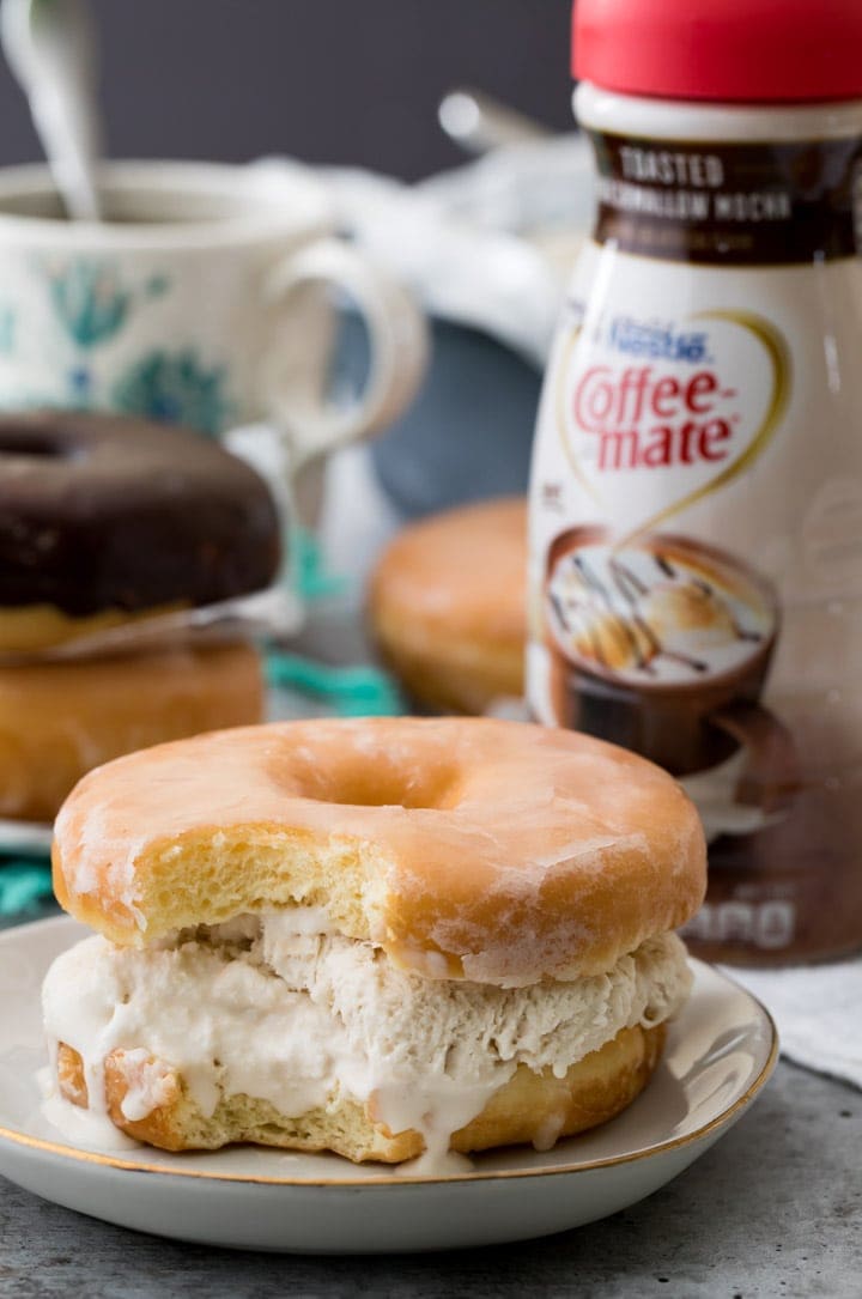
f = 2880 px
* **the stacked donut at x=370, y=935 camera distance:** 43.1 cm
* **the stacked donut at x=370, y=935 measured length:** 9.8 cm
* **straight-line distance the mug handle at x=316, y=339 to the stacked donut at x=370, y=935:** 26.8 cm
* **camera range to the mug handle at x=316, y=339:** 67.2 cm
